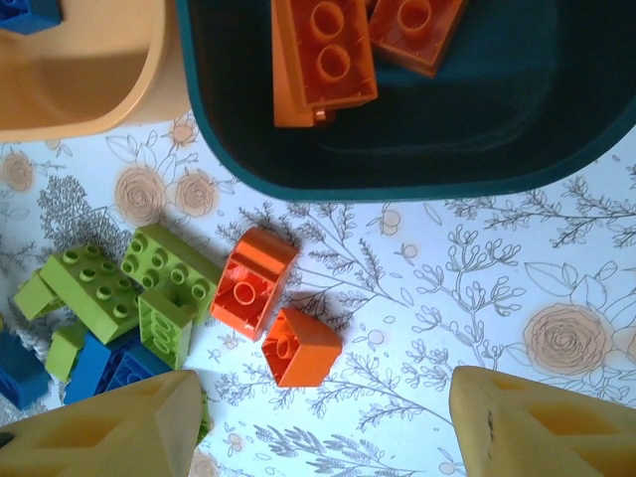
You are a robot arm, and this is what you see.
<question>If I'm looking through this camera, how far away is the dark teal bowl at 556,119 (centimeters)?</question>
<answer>16.4 cm.</answer>
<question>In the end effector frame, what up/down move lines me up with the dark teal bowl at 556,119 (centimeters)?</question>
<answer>Up: 4.8 cm.</answer>
